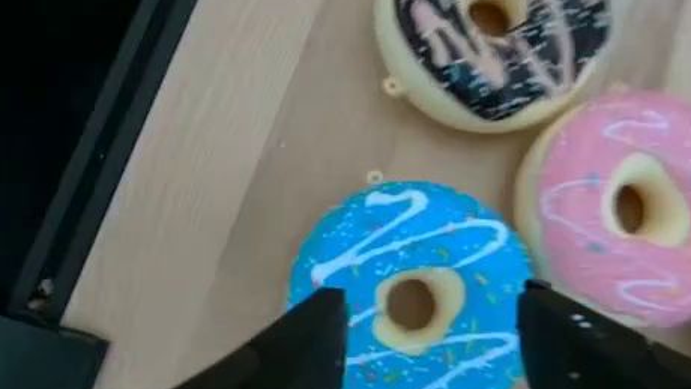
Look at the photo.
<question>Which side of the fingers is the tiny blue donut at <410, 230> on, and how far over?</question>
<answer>Left by 4 mm</answer>
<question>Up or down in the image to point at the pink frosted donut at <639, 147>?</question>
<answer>Up</answer>
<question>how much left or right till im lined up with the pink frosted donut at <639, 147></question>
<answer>Right by 71 mm</answer>
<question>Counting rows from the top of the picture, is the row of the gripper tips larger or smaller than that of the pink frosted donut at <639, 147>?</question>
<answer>Larger</answer>
